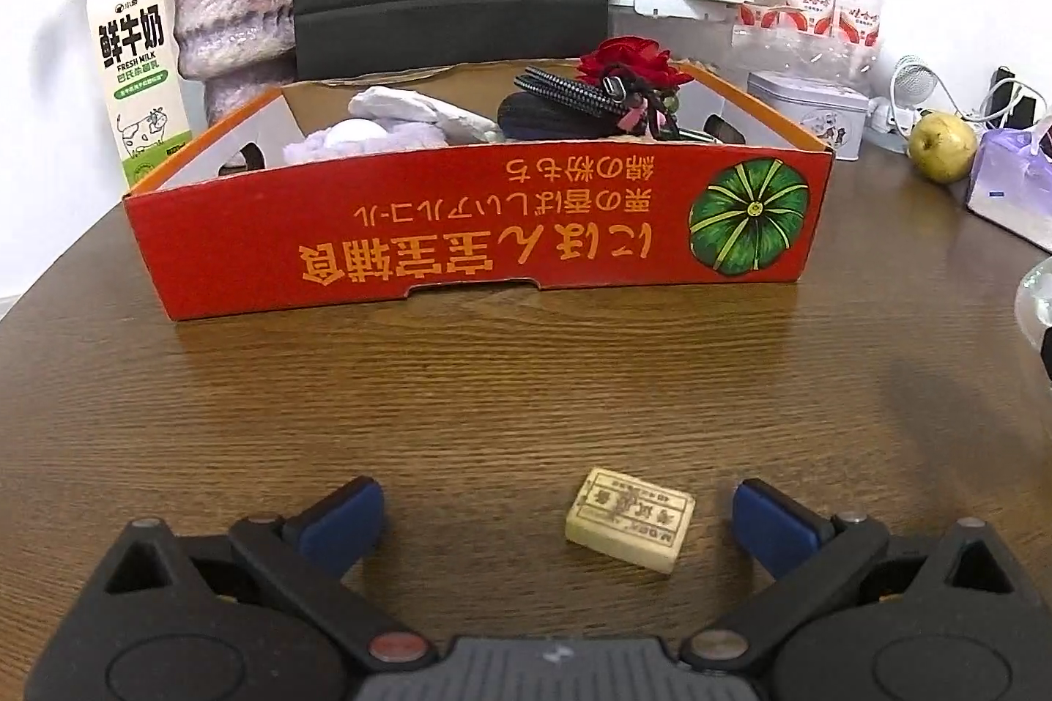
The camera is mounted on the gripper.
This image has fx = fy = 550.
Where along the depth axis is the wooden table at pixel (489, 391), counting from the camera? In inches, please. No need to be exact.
8 in

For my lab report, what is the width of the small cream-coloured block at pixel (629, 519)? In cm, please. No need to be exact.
3 cm

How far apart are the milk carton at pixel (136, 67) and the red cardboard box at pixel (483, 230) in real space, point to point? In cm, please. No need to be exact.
38 cm

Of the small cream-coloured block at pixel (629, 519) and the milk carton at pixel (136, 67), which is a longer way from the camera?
the milk carton

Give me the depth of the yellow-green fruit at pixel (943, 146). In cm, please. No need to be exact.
38 cm

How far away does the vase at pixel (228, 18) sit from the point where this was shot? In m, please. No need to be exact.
0.32 m

